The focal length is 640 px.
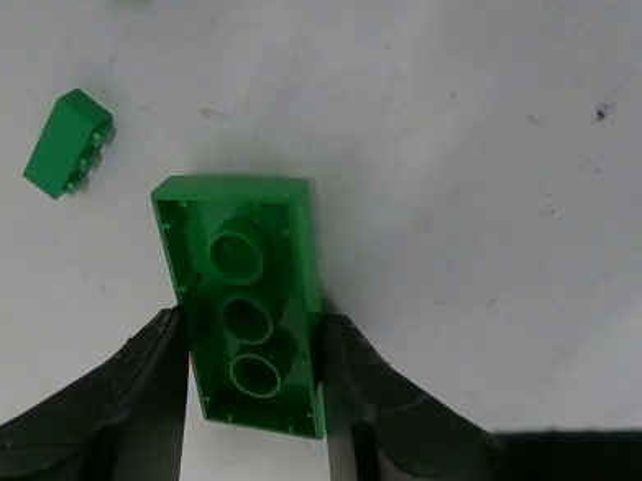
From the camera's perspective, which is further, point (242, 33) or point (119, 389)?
point (242, 33)

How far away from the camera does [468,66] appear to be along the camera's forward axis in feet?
0.380

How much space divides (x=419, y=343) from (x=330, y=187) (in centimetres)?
4.3

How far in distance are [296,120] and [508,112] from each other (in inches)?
1.57

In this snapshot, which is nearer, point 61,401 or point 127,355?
point 61,401

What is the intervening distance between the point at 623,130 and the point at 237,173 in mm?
74

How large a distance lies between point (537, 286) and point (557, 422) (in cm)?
3.7

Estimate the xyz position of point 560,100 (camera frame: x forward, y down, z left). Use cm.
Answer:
(11.5, -2.4, -4.2)

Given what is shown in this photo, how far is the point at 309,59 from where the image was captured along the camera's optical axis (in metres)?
0.122

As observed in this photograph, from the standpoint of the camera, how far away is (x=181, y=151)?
13.8 cm

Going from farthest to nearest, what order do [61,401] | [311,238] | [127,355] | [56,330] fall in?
[56,330] > [311,238] > [127,355] > [61,401]

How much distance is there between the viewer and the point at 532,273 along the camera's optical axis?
132 millimetres

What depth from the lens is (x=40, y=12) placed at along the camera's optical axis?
13.0 cm

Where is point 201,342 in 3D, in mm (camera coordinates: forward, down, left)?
(147, 24, 28)

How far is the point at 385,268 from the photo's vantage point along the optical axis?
14.0 cm

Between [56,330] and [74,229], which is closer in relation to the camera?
[74,229]

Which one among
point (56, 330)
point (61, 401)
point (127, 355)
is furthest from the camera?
point (56, 330)

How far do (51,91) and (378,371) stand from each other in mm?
94

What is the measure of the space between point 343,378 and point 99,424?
3.9cm

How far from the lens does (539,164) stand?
0.398 feet

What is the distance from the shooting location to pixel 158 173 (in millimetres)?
142

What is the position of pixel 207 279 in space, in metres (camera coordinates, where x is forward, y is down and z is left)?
(0.142, 0.009, 0.025)

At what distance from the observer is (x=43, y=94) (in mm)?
140
